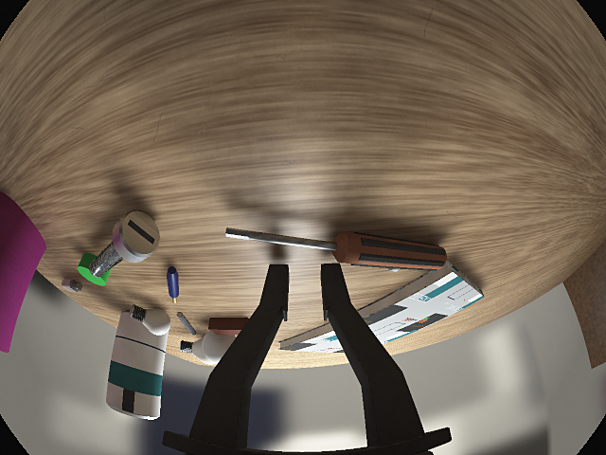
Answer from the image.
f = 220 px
Is the block found on the right side of the jaws from the camera's view?
Answer:
No.
Check whether the end effector's approach axis comes within 5 centimeters of the point at [293, 324].
Answer:
No.
The block: how far in front of the fingers, along the direction the hand points?
Answer:
~1.5 centimeters.
Sideways adjustment for the screwdriver seen at [363, 249]?
Answer:
Right: 2.6 centimeters.
Which way is the point at [418, 307], left or right of the gripper jaws?
Answer:
Right.
